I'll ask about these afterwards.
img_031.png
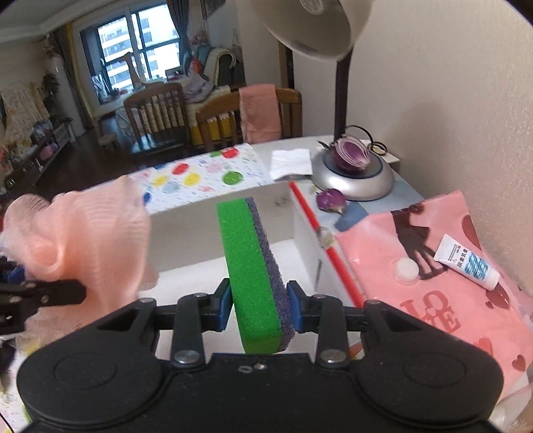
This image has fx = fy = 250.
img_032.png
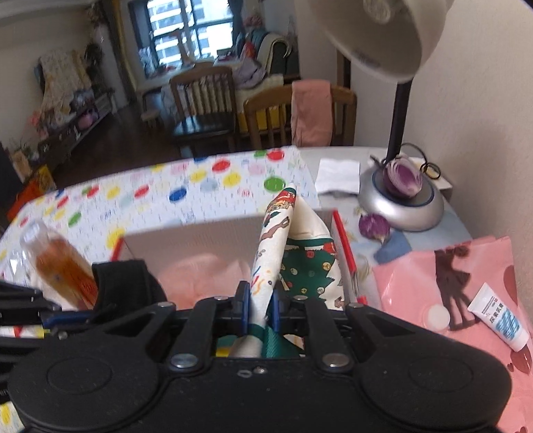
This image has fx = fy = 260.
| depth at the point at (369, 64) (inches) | 9.2 |
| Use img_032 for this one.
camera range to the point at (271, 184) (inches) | 20.2 |
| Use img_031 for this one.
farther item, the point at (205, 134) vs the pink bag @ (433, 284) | point at (205, 134) |
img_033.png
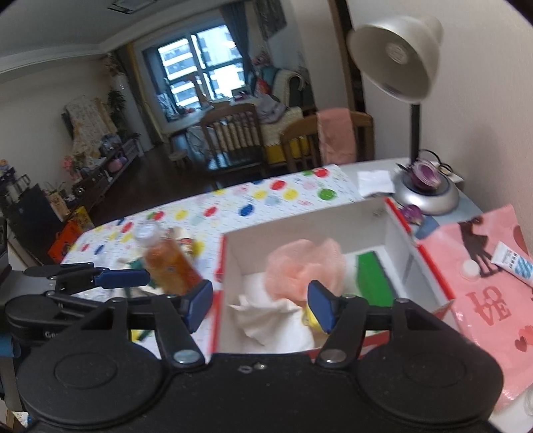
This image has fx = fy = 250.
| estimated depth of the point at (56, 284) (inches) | 6.3 |
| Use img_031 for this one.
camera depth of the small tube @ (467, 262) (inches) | 10.9 |
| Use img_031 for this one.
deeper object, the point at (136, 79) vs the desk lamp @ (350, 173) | point at (136, 79) |
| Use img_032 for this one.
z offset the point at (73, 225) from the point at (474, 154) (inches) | 5.0 |
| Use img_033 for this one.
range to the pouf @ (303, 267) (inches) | 13.4 |
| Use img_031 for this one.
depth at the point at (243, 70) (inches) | 67.4 |
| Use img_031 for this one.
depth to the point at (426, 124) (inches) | 15.8 |
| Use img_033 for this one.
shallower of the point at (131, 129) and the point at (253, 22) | point at (253, 22) |
